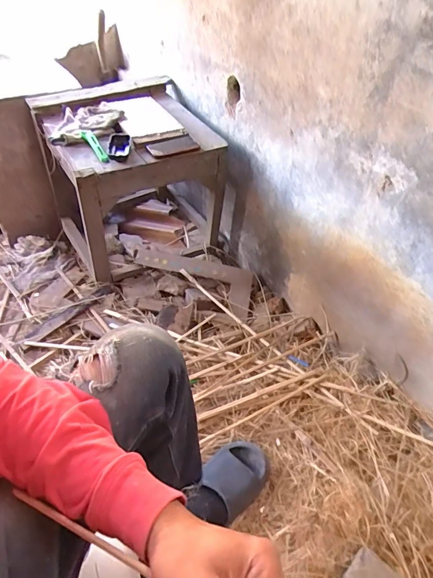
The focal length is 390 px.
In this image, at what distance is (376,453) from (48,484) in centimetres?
76.4

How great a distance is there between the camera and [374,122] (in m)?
0.757

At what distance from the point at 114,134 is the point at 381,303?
2.636 ft

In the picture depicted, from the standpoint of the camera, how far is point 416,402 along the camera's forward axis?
36.83 inches

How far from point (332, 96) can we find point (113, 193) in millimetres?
570

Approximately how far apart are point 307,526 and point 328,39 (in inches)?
37.51

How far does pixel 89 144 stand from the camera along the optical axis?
3.314ft

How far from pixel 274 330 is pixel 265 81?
639mm

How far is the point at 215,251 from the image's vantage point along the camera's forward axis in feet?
4.364

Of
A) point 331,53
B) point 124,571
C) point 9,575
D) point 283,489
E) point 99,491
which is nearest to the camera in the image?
point 99,491

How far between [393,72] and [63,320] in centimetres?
97.9

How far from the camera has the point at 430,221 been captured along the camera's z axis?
741 millimetres

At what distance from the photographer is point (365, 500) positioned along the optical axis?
0.811m

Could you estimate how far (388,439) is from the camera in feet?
2.973

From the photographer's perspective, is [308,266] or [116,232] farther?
[116,232]

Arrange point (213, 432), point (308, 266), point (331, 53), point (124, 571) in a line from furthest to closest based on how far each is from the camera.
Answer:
point (308, 266)
point (213, 432)
point (331, 53)
point (124, 571)

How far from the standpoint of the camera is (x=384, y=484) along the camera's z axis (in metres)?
0.836

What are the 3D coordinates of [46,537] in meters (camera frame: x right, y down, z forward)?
(-0.179, 0.262, 0.417)

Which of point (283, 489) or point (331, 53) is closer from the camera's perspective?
point (331, 53)

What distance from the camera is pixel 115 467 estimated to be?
1.100 feet

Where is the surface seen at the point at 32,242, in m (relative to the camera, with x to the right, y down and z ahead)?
(-0.636, -0.159, 1.367)

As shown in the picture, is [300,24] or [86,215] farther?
[86,215]

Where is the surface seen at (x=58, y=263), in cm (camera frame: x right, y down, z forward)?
(-51.9, -8.5, 129.4)
